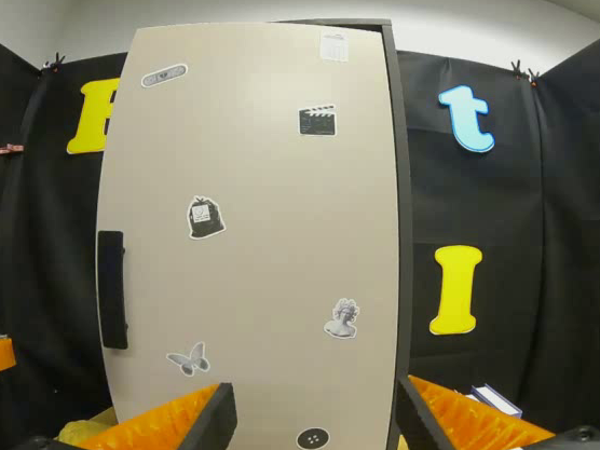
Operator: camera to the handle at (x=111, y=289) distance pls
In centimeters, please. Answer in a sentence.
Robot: Measured from the camera, the handle at (x=111, y=289) is 29.2 cm away.
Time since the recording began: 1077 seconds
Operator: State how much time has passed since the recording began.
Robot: 1077 seconds
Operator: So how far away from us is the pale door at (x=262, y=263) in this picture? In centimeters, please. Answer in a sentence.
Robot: The pale door at (x=262, y=263) lies at roughly 31.8 cm from the camera.
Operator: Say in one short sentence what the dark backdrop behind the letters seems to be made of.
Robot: It seems to be made of black fabric or a similar flexible sheet.
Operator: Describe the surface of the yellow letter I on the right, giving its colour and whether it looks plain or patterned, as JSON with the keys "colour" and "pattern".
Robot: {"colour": "yellow", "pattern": "plain"}
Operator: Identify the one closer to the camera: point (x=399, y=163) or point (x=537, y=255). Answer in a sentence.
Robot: Point (x=399, y=163) and point (x=537, y=255) differ in depth, and the closer of them is point (x=399, y=163).
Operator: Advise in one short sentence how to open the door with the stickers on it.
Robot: Grip the black handle on its left side and pull gently, letting the door swing on its right side.
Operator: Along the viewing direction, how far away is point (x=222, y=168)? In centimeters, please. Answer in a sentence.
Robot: Point (x=222, y=168) is at a depth of 32.7 cm.
